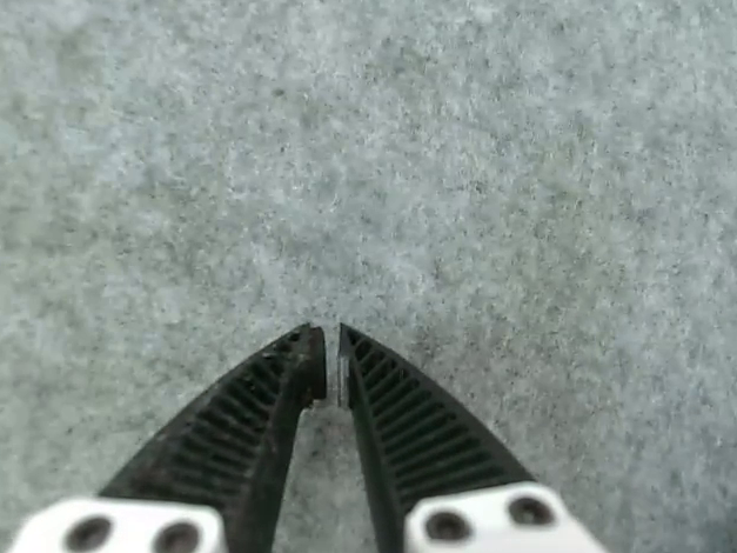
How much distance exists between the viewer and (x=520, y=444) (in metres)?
0.16

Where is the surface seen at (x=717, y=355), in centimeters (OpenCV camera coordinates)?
(11.5, 2.6, 17.9)

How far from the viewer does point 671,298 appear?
0.17 m

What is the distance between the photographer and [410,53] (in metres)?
0.16

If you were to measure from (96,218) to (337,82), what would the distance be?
0.243ft

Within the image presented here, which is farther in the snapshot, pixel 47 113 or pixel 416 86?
pixel 416 86

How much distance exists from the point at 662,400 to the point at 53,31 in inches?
8.12

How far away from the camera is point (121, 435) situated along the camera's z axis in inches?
5.24

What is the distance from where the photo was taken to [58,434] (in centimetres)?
13.0

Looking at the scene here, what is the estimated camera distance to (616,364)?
0.556 ft

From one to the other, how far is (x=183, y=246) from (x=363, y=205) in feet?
0.16

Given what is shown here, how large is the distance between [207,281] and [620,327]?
126 mm

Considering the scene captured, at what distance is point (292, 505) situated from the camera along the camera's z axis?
0.14m

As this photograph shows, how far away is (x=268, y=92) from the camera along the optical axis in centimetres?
14.6

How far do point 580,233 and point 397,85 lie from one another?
0.238ft

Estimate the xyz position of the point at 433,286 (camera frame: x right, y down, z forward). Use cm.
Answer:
(1.9, 0.3, 15.5)

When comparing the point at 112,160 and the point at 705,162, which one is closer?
the point at 112,160

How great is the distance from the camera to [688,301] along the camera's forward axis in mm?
177

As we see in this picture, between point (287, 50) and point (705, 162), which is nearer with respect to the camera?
point (287, 50)

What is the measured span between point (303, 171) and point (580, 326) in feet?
0.32

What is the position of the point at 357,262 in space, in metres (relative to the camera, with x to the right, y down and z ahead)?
(-0.003, -0.004, 0.150)
